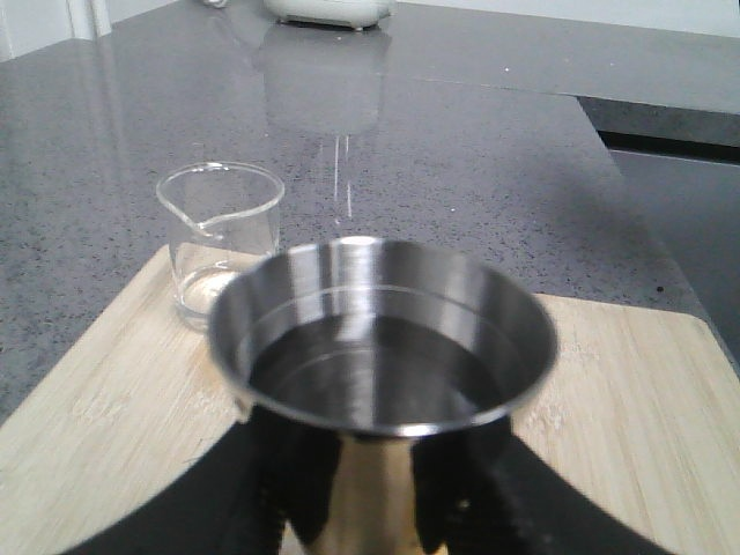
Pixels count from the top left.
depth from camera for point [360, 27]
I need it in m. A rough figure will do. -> Approximately 0.92 m.
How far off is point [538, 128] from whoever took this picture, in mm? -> It's about 579 mm away.
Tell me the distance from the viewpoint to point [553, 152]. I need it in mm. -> 524 mm.
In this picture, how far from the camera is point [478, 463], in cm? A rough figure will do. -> Point [478, 463] sits about 8 cm away.
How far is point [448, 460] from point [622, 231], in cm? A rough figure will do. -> Approximately 37 cm.
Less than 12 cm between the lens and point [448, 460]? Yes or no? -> yes
